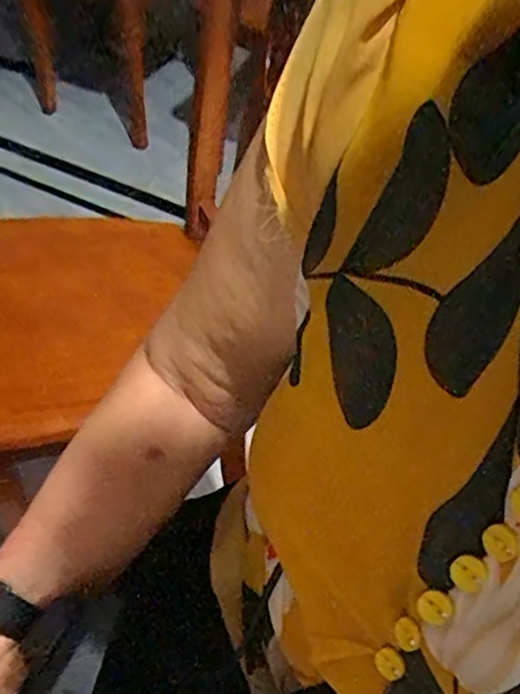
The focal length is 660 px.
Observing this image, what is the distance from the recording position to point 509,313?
206 millimetres

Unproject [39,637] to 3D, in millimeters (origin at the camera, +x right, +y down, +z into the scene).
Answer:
(-122, 162, 338)

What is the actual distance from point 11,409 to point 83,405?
0.277 feet

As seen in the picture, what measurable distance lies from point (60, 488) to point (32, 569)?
0.161ft

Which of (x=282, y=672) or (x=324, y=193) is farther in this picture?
(x=282, y=672)

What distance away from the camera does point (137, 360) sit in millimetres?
424

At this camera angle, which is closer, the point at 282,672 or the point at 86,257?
the point at 282,672

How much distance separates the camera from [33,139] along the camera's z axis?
7.049ft

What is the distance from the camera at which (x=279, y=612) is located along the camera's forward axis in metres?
0.370

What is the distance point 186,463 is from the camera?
1.351 feet

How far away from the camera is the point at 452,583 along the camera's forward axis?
22.0cm

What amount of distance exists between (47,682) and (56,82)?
81.85 inches

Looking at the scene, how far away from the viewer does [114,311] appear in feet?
3.246

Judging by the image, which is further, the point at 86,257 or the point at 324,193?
the point at 86,257

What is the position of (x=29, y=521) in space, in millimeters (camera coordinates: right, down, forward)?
(-134, 105, 372)

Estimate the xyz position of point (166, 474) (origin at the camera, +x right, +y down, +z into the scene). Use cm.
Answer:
(-5.9, 8.4, 40.4)

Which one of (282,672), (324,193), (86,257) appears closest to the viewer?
(324,193)

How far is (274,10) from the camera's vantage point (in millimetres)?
801

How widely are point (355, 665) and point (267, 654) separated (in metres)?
0.169

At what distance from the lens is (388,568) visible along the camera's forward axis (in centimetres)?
24.1

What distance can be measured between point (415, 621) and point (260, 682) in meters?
0.222

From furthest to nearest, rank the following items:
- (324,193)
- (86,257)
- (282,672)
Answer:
1. (86,257)
2. (282,672)
3. (324,193)

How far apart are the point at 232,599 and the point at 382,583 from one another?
0.243m
